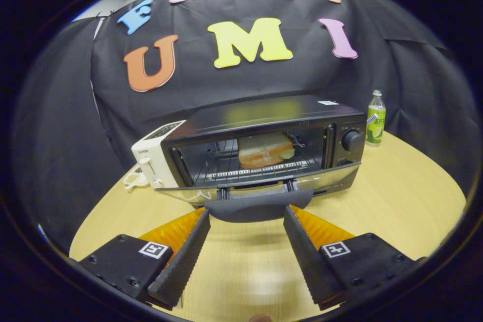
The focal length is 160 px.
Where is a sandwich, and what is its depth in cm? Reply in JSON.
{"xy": [266, 150], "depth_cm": 31.9}
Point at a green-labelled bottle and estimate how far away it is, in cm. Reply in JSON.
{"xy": [378, 121], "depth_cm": 33.9}
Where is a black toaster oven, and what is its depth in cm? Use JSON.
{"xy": [273, 115], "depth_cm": 24.2}
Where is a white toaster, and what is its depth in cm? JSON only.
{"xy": [153, 157], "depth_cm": 32.1}
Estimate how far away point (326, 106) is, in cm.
25.5
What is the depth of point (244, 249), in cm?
20.5
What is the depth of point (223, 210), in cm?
14.5
